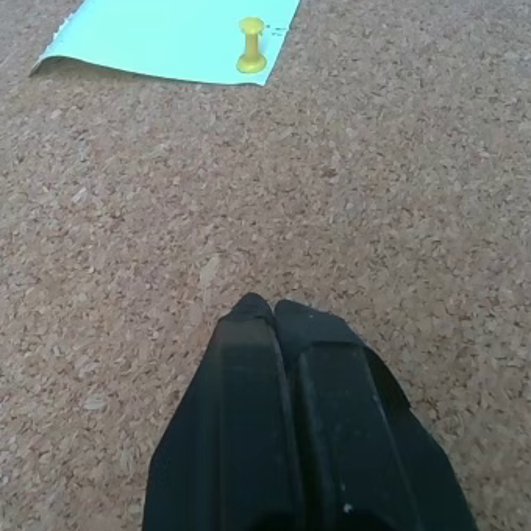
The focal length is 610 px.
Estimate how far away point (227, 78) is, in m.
0.160
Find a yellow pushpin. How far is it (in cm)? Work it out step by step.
Position in the image: (253, 61)
Edges: (251, 17), (251, 72)
Size in the image = 72 − 17 = 55 px
True size ≈ 1.4 cm
Depth = focal length × true size / size in the image = 610 × 1.4 / 55 = 15.5 cm
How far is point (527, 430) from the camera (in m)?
0.090
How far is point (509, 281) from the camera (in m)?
0.106
